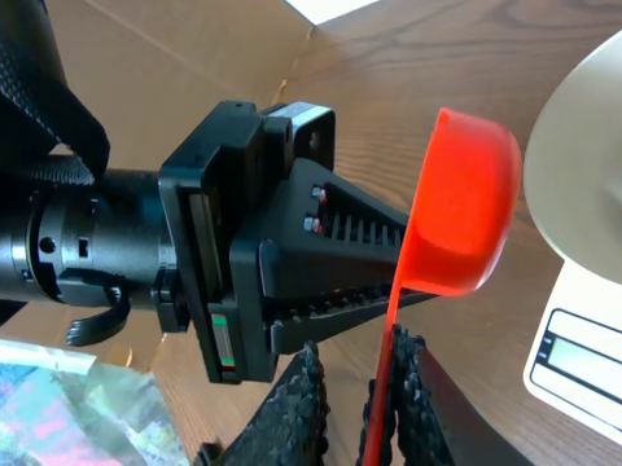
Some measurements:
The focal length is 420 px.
Operator: Give me the range from the camera to the red plastic scoop at (460, 194).
[A] 16.3 inches
[B] 10.6 inches
[C] 6.9 inches
[D] 4.5 inches
Robot: [D]
Operator: Tell me the distance from the viewpoint to the surface at (583, 386).
[A] 16.5 inches
[B] 9.9 inches
[C] 5.9 inches
Robot: [B]
Operator: Of the surface at (293, 185) and the surface at (428, 255), which sits deeper in the scene?
[A] the surface at (428, 255)
[B] the surface at (293, 185)
Robot: [B]
Operator: Need depth of the surface at (537, 409) from the camera.
[A] 30.8 inches
[B] 18.5 inches
[C] 11.1 inches
[D] 6.7 inches
Robot: [C]
Operator: What's the distance to the surface at (80, 240) from the camera position?
[A] 4.2 inches
[B] 5.9 inches
[C] 11.7 inches
[D] 8.3 inches
Robot: [B]
Operator: How far do you reckon the surface at (293, 185) is from the red plastic scoop at (460, 194)?
[A] 1.3 inches
[B] 2.6 inches
Robot: [B]
